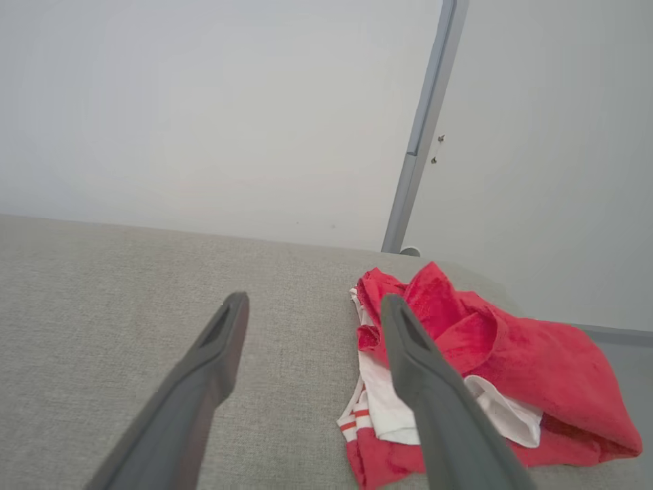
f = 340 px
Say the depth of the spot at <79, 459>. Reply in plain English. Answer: I'd estimate 17.7 cm.
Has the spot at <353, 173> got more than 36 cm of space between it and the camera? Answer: Yes
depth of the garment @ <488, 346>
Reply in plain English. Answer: I'd estimate 22.2 cm.
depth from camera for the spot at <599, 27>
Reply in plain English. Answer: It's roughly 52.5 cm from the lens.
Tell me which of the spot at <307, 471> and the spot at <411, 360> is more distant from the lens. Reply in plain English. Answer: I'd go with the spot at <307, 471>.
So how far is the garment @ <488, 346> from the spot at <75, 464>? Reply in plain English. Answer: It comes to 25.5 cm.
